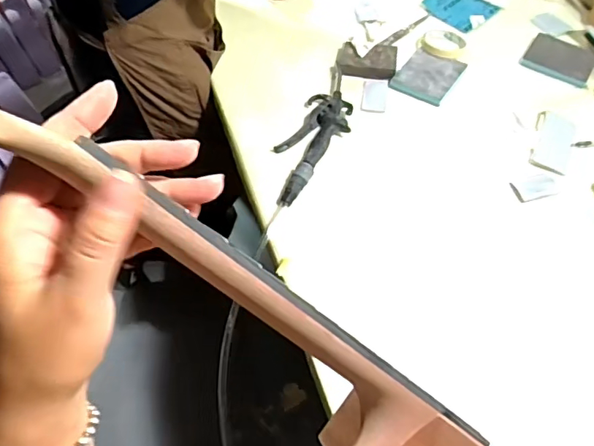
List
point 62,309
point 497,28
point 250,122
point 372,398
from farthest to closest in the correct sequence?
point 497,28 → point 250,122 → point 372,398 → point 62,309

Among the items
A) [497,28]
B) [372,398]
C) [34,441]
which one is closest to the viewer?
[34,441]

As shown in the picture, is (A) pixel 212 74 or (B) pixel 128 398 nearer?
(A) pixel 212 74

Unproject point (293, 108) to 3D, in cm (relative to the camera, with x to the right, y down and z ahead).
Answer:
(-0.6, -19.7, 89.3)

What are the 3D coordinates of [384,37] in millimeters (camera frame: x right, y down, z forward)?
(168, -355, 983)

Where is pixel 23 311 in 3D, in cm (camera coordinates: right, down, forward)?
(-10.5, 3.4, 20.4)

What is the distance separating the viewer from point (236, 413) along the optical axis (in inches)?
48.83

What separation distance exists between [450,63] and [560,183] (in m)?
0.30

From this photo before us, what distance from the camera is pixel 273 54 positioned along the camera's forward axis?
3.291ft

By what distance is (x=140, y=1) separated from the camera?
0.81 meters

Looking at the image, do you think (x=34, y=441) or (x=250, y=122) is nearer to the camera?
(x=34, y=441)

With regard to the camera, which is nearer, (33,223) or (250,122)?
(33,223)

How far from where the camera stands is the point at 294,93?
36.28 inches

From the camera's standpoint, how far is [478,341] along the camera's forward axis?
3.654 feet

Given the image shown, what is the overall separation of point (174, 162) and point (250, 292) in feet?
0.23

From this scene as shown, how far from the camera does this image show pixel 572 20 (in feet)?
3.33

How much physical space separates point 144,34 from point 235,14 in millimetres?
271

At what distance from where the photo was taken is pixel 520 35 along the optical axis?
0.99 m

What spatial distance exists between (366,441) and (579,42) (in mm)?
963

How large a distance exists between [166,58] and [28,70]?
106.7 centimetres

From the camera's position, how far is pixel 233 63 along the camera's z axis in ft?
3.25

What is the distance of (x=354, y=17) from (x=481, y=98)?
1.045ft

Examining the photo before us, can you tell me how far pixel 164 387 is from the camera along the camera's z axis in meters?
1.32
